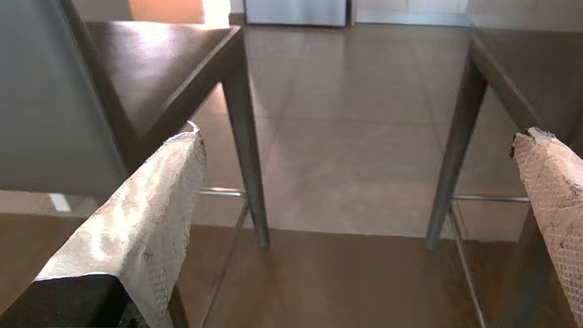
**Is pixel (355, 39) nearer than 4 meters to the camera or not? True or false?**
True.

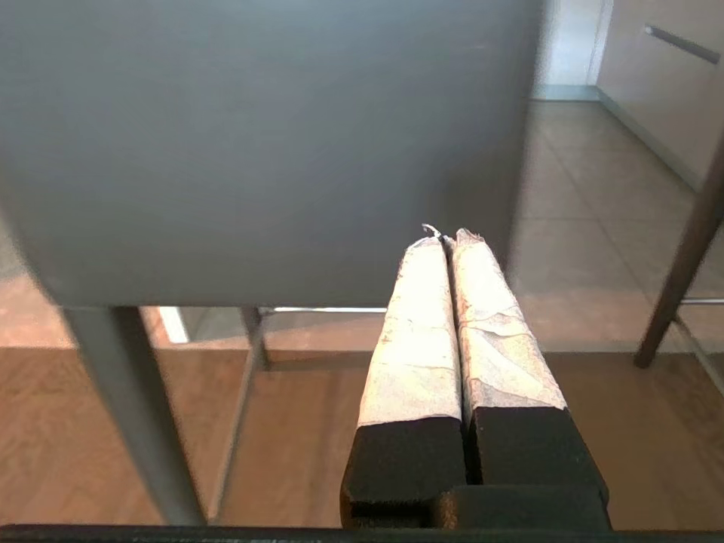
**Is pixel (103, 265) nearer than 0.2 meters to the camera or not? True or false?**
False.

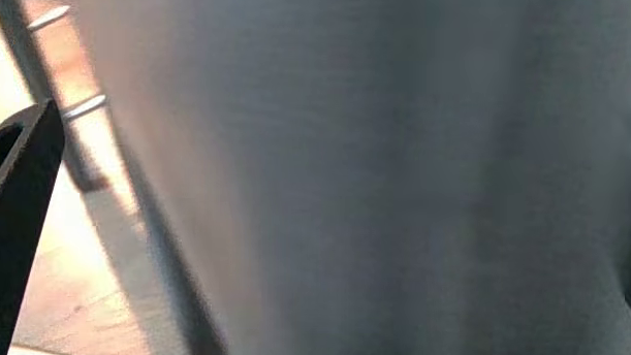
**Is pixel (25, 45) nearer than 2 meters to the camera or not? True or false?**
True.

